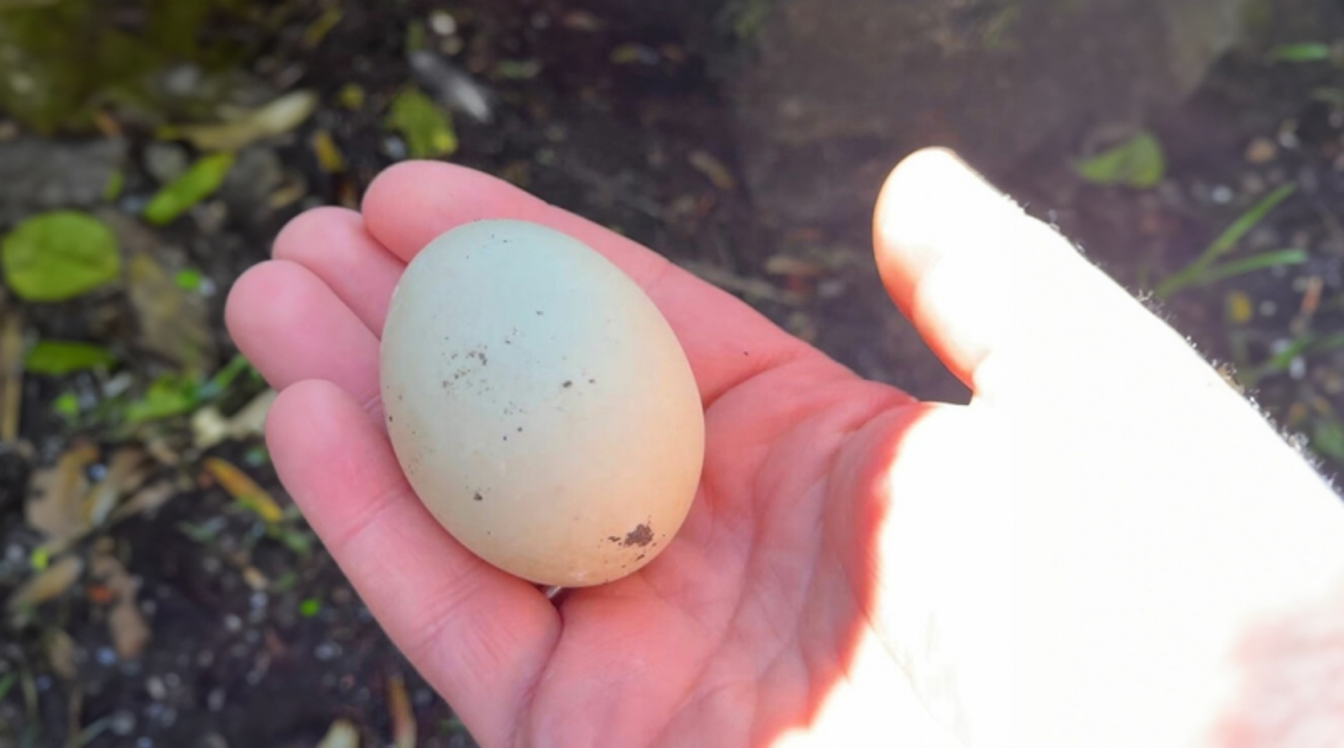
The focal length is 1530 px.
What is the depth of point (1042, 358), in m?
0.269
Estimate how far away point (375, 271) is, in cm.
31.9
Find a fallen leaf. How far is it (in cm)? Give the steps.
Pixel: (249, 125)
Edges: (160, 136), (316, 106)
Span in the image = √((316 - 160)² + (136 - 106)²) = 159 px
Real span ≈ 4.3 cm
Distance from the camera = focal length × real span / span in the image = 1530 × 4.3 / 159 = 41.4 cm
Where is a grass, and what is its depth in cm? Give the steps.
Pixel: (1227, 244)
Edges: (1158, 298), (1296, 190)
Span in the image = √((1296 - 1158)² + (298 - 190)²) = 175 px
Real span ≈ 4.6 cm
Distance from the camera = focal length × real span / span in the image = 1530 × 4.6 / 175 = 40.2 cm
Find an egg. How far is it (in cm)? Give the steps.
Pixel: (541, 405)
Edges: (444, 234), (635, 570)
Span in the image = √((635 - 444)² + (570 - 234)²) = 386 px
Real span ≈ 6.8 cm
Distance from the camera = focal length × real span / span in the image = 1530 × 6.8 / 386 = 27.0 cm
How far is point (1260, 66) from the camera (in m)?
0.447
